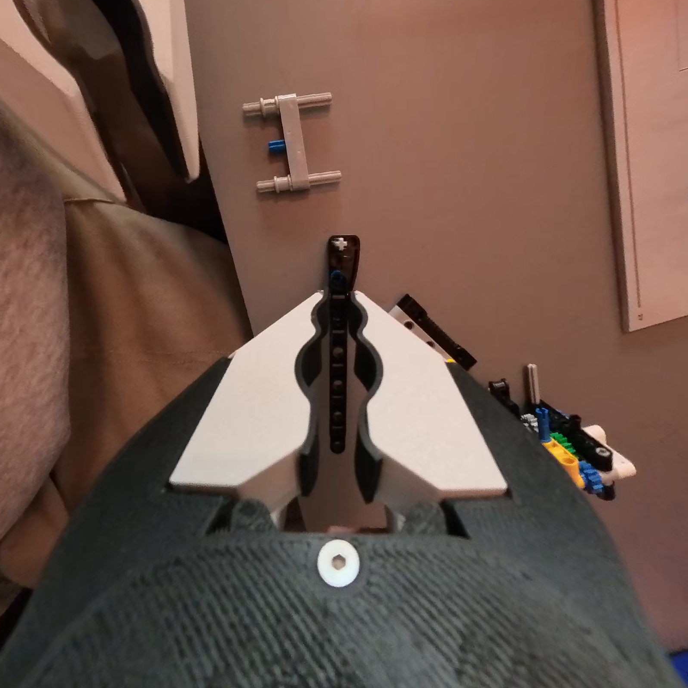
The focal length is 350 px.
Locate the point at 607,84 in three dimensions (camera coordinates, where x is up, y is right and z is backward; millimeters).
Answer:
(123, 124, -156)

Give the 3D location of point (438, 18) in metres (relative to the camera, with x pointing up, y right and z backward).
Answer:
(0.145, 0.042, -0.144)

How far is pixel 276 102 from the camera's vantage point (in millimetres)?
144

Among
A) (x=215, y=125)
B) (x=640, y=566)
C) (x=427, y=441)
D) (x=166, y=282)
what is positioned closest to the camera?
(x=427, y=441)

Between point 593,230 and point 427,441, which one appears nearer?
point 427,441

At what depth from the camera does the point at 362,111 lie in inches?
6.04

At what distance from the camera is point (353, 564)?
2.10 inches

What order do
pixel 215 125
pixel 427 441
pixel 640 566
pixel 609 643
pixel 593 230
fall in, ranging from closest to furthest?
1. pixel 609 643
2. pixel 427 441
3. pixel 215 125
4. pixel 593 230
5. pixel 640 566

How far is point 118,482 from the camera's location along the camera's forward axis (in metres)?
0.066

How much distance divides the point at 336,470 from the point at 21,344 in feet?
0.553

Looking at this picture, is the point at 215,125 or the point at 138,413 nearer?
the point at 215,125

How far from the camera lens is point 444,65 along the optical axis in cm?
15.0

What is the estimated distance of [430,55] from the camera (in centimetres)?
14.9

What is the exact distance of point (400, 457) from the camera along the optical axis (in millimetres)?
71

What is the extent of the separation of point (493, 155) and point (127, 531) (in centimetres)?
19.5

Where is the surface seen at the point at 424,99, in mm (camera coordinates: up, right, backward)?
(114, 37, -154)

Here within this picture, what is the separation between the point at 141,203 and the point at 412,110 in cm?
16.8

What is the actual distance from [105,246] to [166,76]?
139mm

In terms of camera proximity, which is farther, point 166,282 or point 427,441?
point 166,282

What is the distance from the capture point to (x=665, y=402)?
0.708 feet

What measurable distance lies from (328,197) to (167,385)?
0.496 feet

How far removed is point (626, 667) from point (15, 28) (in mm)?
146

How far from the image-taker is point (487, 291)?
18.5 cm
